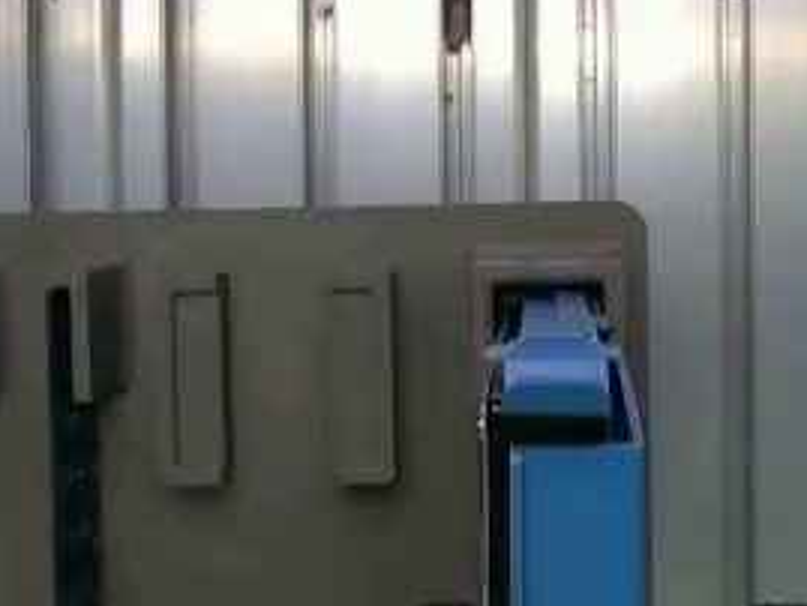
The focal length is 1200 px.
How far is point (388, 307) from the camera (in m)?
0.324
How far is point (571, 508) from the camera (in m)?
0.184
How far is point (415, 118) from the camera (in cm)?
34.3
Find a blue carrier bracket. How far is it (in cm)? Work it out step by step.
Pixel: (565, 415)
Endpoints: (507, 456), (642, 449)
Span in the image = √((642 − 507)² + (456 − 449)²) = 135 px
Actual span ≈ 2.1 cm
Distance = focal length × actual span / span in the image = 1200 × 2.1 / 135 = 18.7 cm
